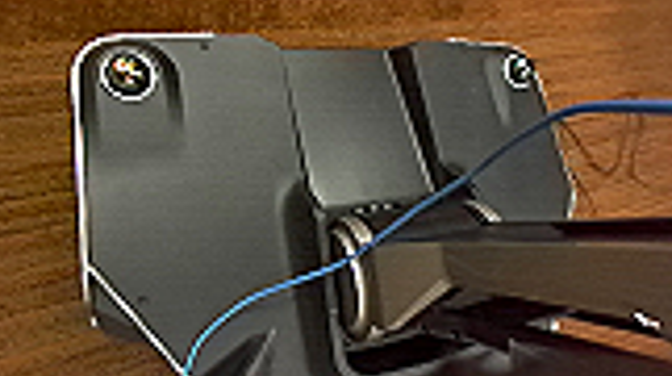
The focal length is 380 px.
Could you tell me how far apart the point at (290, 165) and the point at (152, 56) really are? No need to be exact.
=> 190mm
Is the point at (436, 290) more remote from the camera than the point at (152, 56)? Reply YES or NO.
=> NO
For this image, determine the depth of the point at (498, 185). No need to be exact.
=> 554mm
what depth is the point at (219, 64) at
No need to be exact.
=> 436mm
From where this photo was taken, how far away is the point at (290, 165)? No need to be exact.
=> 434mm
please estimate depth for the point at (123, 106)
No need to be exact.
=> 391mm
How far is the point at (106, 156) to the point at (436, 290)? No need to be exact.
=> 341mm
